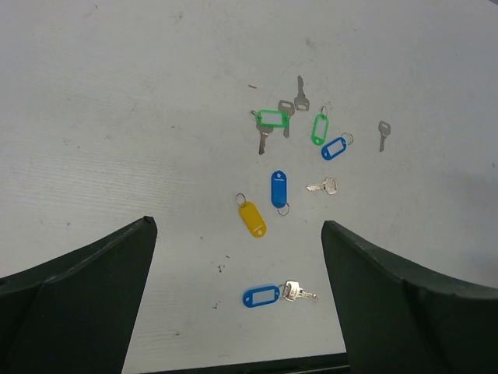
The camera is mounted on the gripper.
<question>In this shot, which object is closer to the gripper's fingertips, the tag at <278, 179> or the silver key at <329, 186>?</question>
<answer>The tag</answer>
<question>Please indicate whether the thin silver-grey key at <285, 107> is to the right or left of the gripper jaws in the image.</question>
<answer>Right</answer>
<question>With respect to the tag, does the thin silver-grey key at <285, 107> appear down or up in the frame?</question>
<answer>Up</answer>
